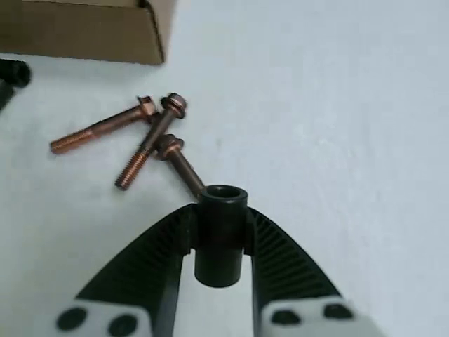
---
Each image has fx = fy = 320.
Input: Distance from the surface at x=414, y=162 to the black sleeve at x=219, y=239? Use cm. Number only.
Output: 16.8
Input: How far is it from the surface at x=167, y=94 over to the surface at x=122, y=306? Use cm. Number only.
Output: 18.6
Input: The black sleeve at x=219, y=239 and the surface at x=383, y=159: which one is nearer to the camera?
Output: black sleeve at x=219, y=239
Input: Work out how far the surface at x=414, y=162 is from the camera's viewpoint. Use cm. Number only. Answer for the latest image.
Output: 22.3
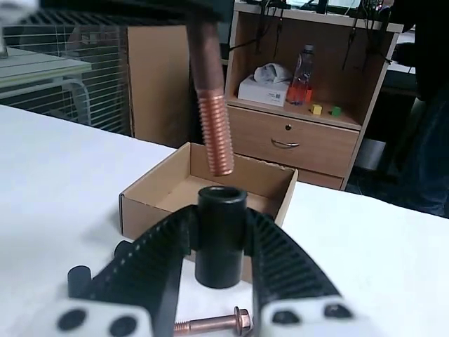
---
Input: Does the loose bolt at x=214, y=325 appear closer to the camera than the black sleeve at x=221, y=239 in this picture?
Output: no
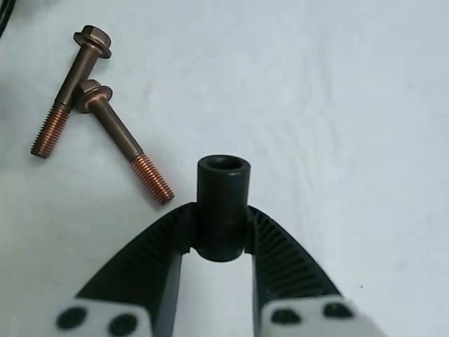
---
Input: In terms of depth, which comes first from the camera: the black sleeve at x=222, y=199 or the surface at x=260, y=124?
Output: black sleeve at x=222, y=199
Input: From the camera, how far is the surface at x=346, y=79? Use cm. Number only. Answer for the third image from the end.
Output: 25.1
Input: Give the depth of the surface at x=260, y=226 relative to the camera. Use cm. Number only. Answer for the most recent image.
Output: 12.0
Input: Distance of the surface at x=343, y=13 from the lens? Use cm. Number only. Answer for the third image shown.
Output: 20.4
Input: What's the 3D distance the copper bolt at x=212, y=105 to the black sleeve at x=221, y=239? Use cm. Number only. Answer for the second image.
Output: 5.4
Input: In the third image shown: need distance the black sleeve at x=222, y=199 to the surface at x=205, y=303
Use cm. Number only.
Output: 7.1
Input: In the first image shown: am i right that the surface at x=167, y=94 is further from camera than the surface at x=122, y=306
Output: yes
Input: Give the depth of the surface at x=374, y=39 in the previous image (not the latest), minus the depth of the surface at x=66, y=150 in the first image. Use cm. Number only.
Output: 92.5
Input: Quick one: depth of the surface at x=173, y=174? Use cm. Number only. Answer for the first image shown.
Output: 21.1
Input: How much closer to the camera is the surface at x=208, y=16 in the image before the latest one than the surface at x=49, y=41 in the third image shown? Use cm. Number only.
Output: 8.6
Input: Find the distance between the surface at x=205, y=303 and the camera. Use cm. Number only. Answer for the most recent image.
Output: 15.8
